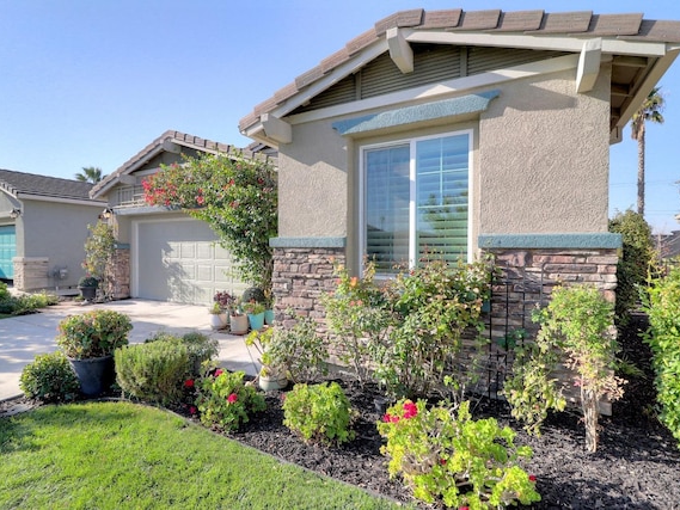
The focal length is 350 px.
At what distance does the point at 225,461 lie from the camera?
3267 mm

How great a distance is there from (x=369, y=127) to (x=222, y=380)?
4008 mm

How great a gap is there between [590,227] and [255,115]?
5.15 m

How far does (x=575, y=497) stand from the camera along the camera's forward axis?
2.80 metres

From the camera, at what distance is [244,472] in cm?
311

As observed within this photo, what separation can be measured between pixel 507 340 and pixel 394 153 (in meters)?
3.10

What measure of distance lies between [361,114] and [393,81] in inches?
25.3

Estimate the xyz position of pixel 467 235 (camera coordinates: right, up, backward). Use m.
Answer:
(1.77, 0.27, -4.88)

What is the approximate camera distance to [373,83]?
5.35m

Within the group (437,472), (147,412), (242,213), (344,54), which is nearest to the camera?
(437,472)

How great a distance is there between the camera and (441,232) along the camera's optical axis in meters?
5.09

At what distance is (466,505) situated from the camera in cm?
250

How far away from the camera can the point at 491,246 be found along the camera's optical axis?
4448 mm

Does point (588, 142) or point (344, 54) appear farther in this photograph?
point (344, 54)

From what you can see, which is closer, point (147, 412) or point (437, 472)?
point (437, 472)

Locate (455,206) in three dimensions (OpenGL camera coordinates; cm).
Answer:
(164, 70, -500)

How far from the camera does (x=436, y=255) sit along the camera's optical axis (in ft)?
16.6

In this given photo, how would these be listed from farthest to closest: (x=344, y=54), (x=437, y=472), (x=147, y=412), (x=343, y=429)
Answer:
(x=344, y=54)
(x=147, y=412)
(x=343, y=429)
(x=437, y=472)

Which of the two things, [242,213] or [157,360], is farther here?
[242,213]

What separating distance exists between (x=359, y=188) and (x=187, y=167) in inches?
236

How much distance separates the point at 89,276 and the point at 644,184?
28.6 m

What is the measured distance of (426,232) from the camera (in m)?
5.19

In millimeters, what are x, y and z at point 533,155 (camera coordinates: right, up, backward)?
(2357, 1211, -4310)
